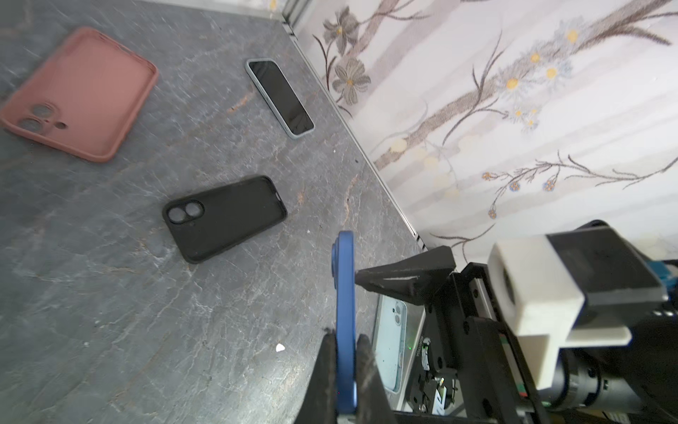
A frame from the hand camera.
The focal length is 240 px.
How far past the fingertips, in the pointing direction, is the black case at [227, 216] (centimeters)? 21.7 cm.
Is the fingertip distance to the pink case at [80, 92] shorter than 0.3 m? No.
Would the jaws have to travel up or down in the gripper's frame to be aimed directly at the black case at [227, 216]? Down.
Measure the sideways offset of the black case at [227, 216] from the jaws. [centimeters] 15.5 cm left.
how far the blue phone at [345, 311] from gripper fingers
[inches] 0.6 in.
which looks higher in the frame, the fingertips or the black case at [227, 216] The black case at [227, 216].
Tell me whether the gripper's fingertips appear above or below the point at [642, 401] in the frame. Above.
